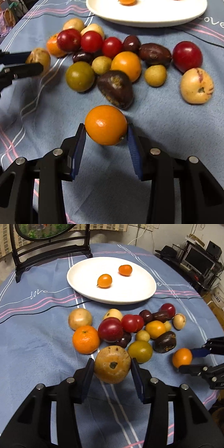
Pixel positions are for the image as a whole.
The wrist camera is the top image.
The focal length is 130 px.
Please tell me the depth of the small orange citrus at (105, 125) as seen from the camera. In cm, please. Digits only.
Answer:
10.4
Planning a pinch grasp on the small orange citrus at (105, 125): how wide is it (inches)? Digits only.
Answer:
1.5
